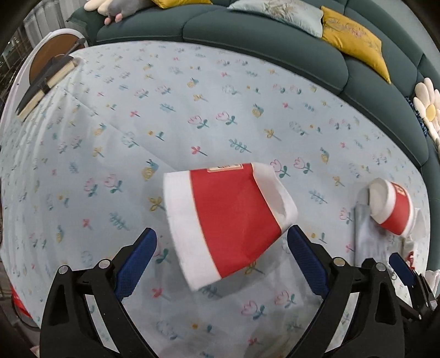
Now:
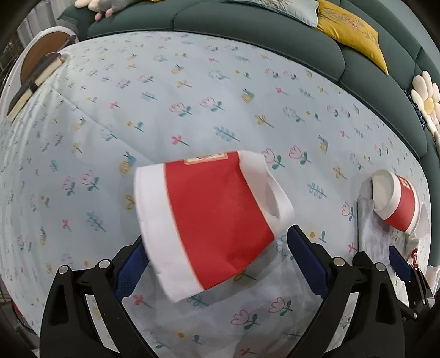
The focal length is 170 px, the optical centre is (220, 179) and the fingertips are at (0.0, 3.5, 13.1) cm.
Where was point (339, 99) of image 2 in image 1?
[340, 112]
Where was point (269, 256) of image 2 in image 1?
[275, 253]
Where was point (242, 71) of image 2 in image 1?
[252, 86]
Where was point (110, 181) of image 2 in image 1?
[133, 185]
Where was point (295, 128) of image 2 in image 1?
[299, 141]
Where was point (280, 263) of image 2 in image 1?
[285, 259]
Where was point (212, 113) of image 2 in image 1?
[226, 126]
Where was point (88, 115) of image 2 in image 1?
[108, 122]
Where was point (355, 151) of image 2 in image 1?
[354, 161]
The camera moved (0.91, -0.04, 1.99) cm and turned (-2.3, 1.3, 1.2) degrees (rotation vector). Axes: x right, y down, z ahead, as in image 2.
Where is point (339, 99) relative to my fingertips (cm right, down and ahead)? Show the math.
In image 1: (340, 112)
Lens distortion: too large to triangulate
Depth ≈ 18.9 cm
Right of the camera ≈ 17.9 cm
Down from the camera ≈ -12.0 cm
Offset = (right, down, depth) - fingertips = (17.9, -12.0, 18.9) - (0.0, 3.5, 13.1) = (17.9, -15.5, 5.8) cm
Is that point where the fingertips would close? no
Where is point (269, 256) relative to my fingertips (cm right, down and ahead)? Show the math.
In image 1: (275, 253)
Lens distortion: too large to triangulate
Depth ≈ 11.4 cm
Right of the camera ≈ 3.7 cm
Down from the camera ≈ 5.8 cm
Offset = (right, down, depth) - fingertips = (3.7, 5.8, 11.4) - (0.0, 3.5, 13.1) = (3.7, 2.3, -1.7) cm
Is that point where the fingertips would close? maybe
